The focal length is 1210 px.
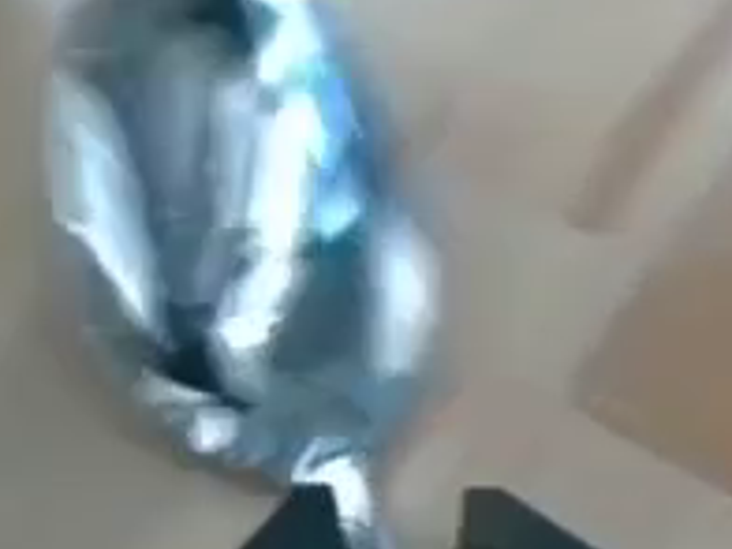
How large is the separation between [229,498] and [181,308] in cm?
2.1

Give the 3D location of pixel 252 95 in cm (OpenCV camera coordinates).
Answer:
(-1.3, -1.9, 13.4)

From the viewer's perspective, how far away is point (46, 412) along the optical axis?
4.68 inches

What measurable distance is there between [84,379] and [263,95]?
3.7 centimetres

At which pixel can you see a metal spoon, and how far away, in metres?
(233,203), 0.128 metres

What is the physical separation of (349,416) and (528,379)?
0.061 feet

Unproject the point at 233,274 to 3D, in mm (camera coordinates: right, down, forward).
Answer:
(-14, 0, 124)

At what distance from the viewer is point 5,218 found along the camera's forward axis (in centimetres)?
13.2

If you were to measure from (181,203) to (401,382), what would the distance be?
0.031 metres

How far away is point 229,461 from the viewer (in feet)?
0.377

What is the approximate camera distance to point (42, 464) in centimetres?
11.5

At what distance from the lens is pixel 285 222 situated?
0.127m

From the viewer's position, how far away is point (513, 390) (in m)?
0.121

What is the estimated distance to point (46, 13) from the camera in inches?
5.85

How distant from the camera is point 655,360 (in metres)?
0.123
